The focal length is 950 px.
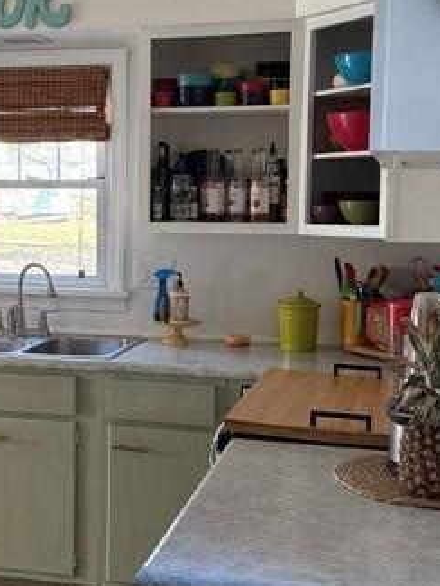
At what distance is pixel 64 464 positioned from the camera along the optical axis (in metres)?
3.45

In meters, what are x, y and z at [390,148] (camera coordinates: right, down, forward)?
(0.25, -0.22, 1.45)

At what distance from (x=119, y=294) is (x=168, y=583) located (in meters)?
2.56

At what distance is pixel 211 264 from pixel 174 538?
2.38 meters

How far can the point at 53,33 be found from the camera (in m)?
3.72

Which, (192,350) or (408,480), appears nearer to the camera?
(408,480)

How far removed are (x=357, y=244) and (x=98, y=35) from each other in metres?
1.32

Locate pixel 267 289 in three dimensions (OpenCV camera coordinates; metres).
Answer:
(0.19, -0.02, 3.94)

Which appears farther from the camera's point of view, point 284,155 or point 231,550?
point 284,155

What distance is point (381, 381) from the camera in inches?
119

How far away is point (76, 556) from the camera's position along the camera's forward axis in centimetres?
349

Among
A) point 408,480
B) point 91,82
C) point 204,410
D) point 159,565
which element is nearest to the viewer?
point 159,565

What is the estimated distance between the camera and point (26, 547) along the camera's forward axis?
3508 mm

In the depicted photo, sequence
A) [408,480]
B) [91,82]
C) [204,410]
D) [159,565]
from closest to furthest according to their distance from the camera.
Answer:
[159,565]
[408,480]
[204,410]
[91,82]

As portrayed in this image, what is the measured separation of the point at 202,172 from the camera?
3.78 metres

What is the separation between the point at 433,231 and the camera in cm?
303

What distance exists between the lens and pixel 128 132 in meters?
3.98

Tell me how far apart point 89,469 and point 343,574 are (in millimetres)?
2035

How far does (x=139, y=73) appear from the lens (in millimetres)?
3656

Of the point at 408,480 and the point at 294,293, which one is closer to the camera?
the point at 408,480

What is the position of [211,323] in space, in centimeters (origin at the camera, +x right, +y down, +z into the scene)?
(-4, 13, 398)

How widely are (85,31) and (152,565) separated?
8.57 feet

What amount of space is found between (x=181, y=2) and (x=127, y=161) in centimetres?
73
